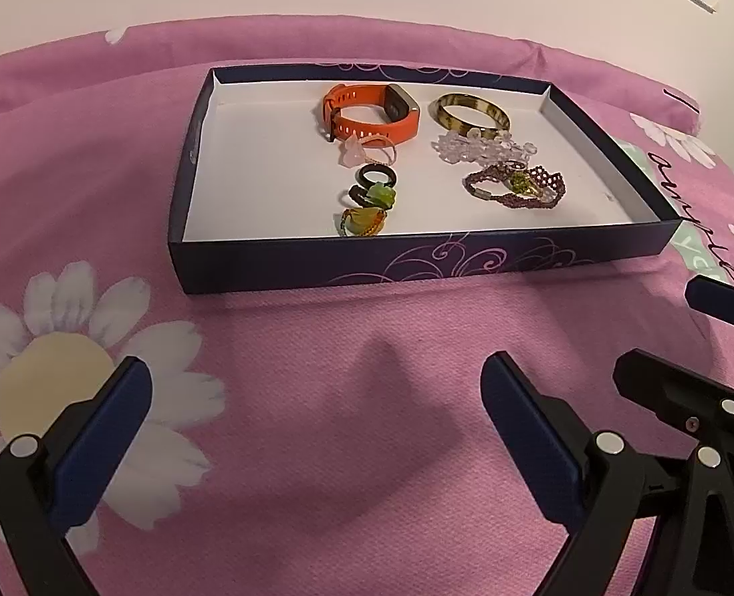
Prompt: Who's farther from the camera here, the pink bedspread at pixel <311, 447> or the dark blue box lid at pixel <445, 262>?
Response: The dark blue box lid.

Prompt: Say the depth of point <586, 252>. Measure in inches.
Response: Roughly 8.0 inches.

Prompt: Which object, point <273, 520> or point <115, 41>, has more distance to the camera?
Response: Point <115, 41>.

Prompt: Please identify which of point <357, 103> and point <432, 200> is nearest the camera.
Response: Point <432, 200>.

Prompt: Who is nearer to the camera, point <394, 221> or point <142, 77>?
Response: Point <394, 221>.

Prompt: How far would I have to move to get from point <432, 200> to the dark blue box lid at pixel <445, 262> in a straight line, in inches?
Response: Roughly 2.4 inches.

